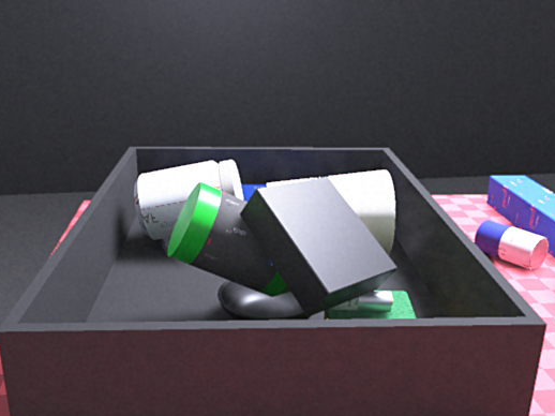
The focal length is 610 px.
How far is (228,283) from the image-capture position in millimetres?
489

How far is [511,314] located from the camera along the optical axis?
0.365 m

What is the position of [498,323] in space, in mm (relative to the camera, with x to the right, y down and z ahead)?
(124, 64, 337)

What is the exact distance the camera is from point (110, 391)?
0.338m

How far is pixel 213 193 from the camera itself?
43.0 cm

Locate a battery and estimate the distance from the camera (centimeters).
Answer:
[511,244], 57.8 centimeters

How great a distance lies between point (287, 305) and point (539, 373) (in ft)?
0.631

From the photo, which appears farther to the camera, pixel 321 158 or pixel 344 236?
pixel 321 158

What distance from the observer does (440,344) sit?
338 mm

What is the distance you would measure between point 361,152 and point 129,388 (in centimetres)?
44.1

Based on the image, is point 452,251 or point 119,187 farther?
point 119,187

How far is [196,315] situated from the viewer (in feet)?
1.582

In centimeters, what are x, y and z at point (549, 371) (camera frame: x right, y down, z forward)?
(19.1, 11.5, 42.3)

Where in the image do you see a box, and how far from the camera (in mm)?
(537, 212), 638 mm

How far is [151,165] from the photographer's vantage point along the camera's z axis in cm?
69.8

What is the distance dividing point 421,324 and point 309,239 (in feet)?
0.323

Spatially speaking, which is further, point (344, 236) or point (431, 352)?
point (344, 236)

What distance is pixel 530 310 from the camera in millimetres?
352

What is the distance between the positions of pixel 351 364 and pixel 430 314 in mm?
171
